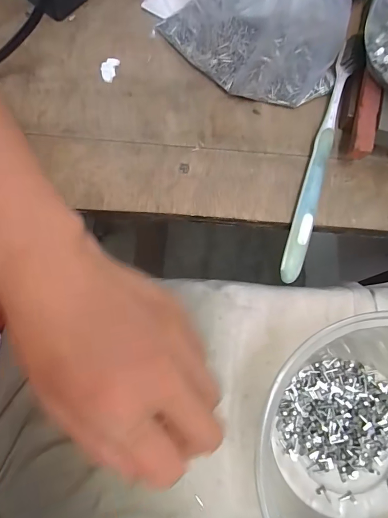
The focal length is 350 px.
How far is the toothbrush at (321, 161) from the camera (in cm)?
24.1
